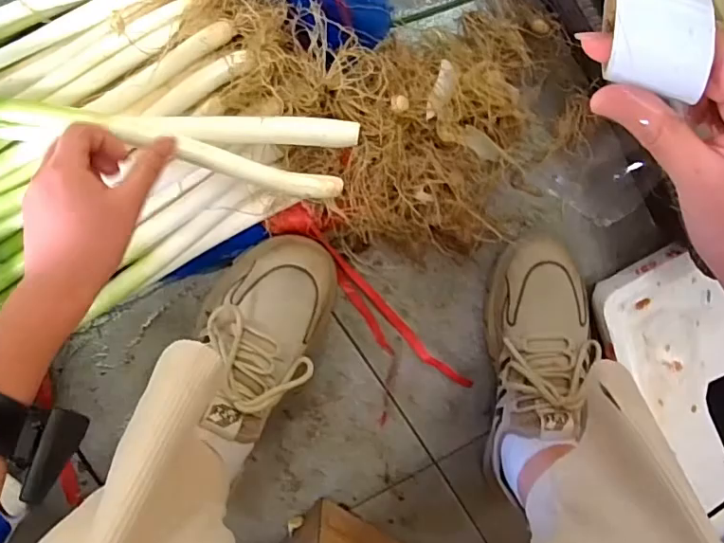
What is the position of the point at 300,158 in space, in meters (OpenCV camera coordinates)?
(-0.050, -0.098, 0.499)

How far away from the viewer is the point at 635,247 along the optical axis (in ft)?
1.907

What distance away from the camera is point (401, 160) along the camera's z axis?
1.653 ft

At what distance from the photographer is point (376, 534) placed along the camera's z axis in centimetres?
62.1

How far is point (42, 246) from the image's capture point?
34.0cm

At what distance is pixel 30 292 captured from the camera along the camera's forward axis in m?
0.334

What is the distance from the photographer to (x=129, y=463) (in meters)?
0.278

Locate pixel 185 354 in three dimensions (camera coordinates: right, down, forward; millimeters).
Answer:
(-111, 51, 354)

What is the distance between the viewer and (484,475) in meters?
0.621

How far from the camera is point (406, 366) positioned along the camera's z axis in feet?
1.946

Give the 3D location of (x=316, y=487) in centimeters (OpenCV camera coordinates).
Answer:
(-4.8, 24.1, 62.3)

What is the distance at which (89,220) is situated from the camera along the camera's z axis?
13.60 inches
